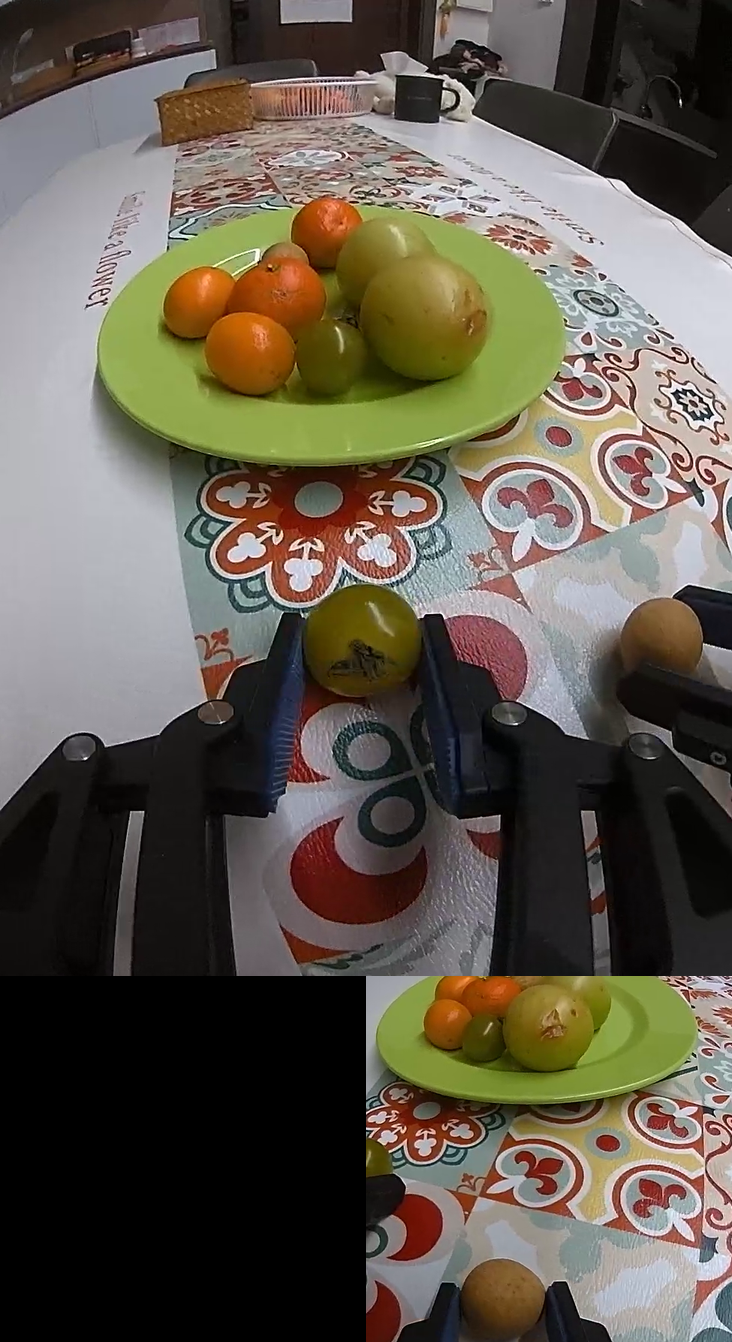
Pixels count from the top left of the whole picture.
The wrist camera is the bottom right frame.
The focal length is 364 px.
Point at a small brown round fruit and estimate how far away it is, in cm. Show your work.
Pixel: (503, 1299)
Edges: (461, 1300), (544, 1300)
Span in the image = 544 - 461 = 83 px
Physical span ≈ 2.7 cm
Distance = focal length * physical span / span in the image = 364 * 2.7 / 83 = 11.8 cm
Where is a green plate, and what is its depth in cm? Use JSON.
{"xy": [644, 1050], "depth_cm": 18.8}
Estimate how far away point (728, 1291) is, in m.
0.122
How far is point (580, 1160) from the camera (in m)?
0.165
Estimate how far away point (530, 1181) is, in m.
0.162
